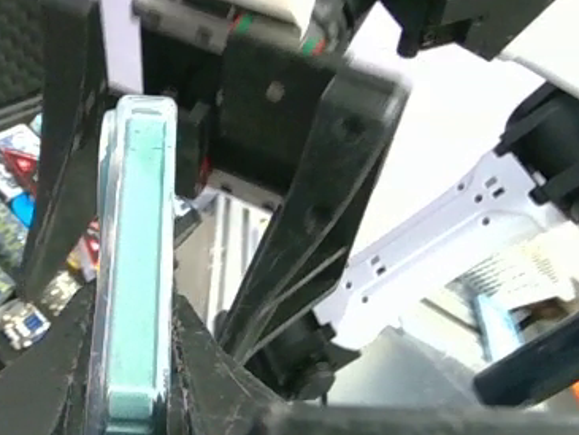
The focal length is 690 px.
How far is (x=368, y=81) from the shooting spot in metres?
0.218

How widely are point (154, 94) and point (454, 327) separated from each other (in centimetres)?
90.7

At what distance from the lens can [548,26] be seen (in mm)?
386

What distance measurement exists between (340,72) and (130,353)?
147 millimetres

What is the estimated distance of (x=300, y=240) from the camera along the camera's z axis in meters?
0.235

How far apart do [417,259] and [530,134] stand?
4.74 inches

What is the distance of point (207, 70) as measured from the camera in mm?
254

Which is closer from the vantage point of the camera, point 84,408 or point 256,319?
point 84,408

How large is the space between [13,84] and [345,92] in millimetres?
564

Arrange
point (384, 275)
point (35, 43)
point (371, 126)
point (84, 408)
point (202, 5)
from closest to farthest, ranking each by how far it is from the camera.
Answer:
point (84, 408)
point (371, 126)
point (202, 5)
point (384, 275)
point (35, 43)

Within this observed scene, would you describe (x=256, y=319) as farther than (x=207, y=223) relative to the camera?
No

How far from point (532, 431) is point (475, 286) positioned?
4.039ft

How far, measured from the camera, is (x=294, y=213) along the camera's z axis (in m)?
0.233

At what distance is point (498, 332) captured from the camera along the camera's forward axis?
1168mm

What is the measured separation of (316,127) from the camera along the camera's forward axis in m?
0.219

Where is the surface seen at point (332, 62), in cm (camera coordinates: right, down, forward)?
(1.2, -4.8, 22.2)

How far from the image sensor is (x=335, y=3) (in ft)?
0.930

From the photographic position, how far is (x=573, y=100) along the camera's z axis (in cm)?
51.6

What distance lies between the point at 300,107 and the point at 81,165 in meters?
0.086

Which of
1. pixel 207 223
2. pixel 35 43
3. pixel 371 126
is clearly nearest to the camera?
pixel 371 126

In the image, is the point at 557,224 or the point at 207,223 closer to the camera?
the point at 557,224

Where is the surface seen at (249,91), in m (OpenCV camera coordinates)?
(-0.014, -0.043, 0.238)

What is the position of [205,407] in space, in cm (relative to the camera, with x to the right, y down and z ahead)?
(-1.0, 2.3, 8.1)
